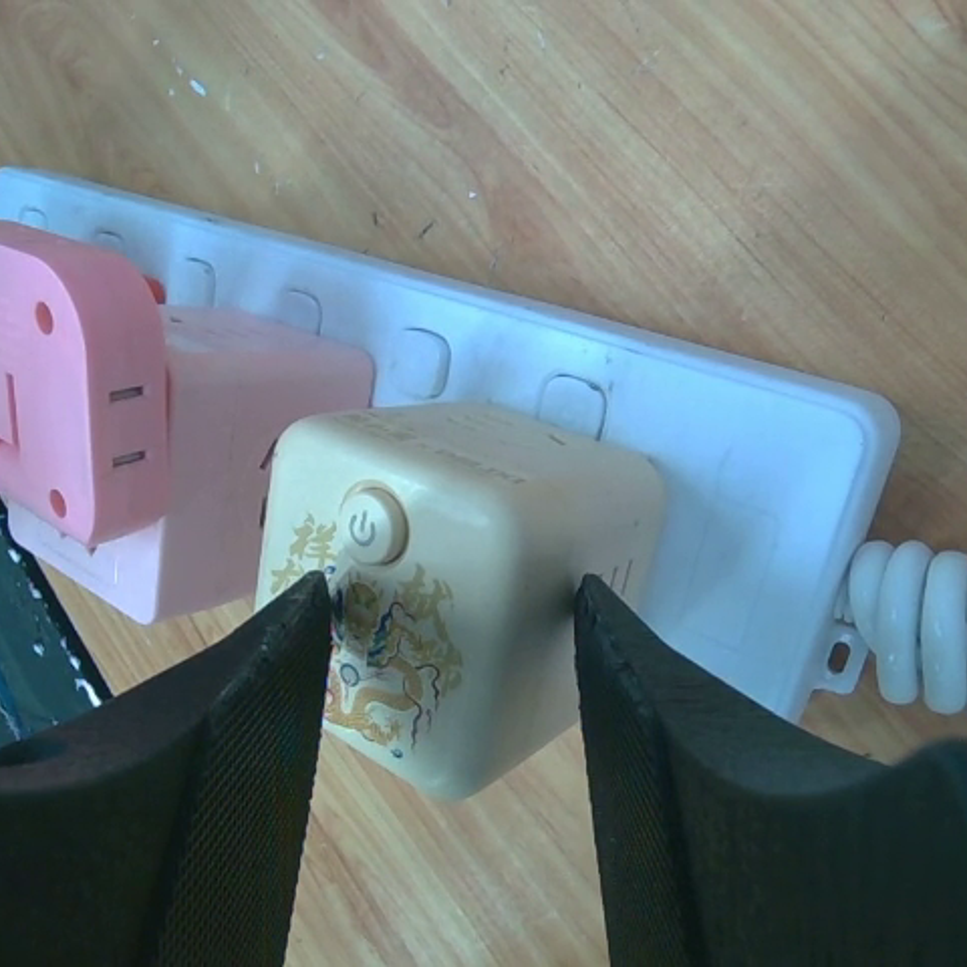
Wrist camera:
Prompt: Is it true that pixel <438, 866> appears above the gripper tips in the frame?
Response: no

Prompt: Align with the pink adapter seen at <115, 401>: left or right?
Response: left

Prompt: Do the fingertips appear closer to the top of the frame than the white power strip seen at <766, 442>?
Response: no

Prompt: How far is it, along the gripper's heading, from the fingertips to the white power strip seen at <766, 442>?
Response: 0.027 meters

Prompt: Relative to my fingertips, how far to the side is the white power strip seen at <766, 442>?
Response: right by 0.057 meters

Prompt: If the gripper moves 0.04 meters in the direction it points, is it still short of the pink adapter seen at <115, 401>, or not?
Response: no

